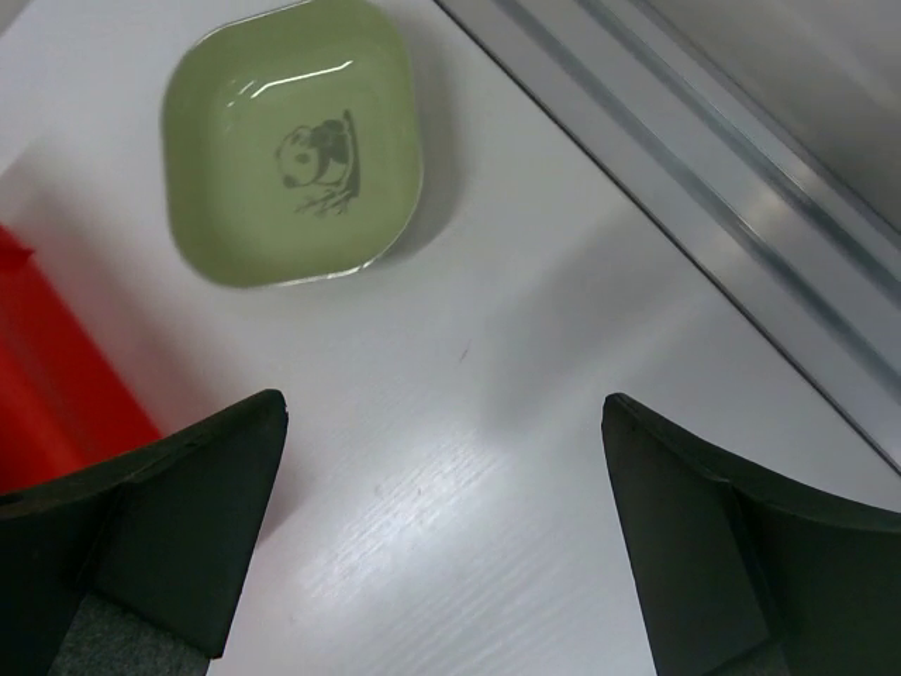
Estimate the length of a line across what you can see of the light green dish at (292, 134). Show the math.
Physical size ≈ 14.0 cm
Opposite edges: (165, 158), (417, 126)
Size in pixels = √((417 − 165)² + (158 − 126)²) = 254 px
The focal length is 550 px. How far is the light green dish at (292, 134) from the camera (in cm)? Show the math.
Depth = focal length × physical size ÷ size in pixels = 550 × 14.0 ÷ 254 = 30.3 cm
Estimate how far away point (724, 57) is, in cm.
27.8
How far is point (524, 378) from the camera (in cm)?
27.4
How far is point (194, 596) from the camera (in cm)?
10.0
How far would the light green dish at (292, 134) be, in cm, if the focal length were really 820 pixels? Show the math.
Depth = focal length × physical size ÷ size in pixels = 820 × 14.0 ÷ 254 = 45.2 cm
